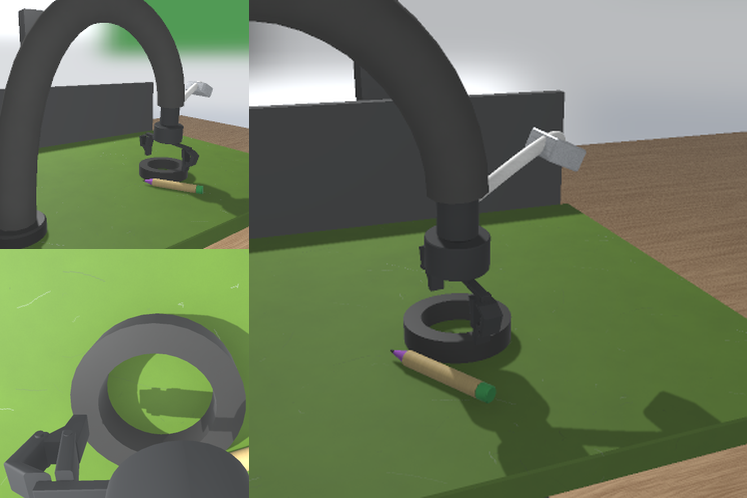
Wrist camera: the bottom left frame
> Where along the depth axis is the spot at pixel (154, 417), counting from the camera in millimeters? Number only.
213
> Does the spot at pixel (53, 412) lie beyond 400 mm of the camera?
no
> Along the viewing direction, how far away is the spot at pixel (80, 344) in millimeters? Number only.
199
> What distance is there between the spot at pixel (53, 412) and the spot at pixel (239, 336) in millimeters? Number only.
147
